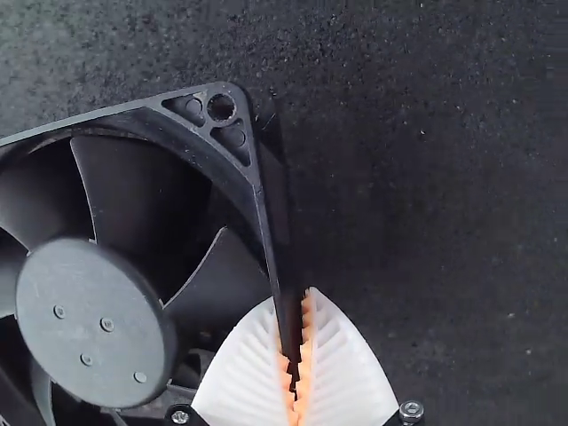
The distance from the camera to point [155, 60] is 13.5cm.
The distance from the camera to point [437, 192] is 13.7cm.
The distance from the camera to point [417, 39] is 12.4cm.
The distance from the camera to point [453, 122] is 13.0cm.
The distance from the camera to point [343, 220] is 14.3cm.
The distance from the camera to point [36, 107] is 14.5cm.
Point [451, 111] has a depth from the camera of 12.9cm.
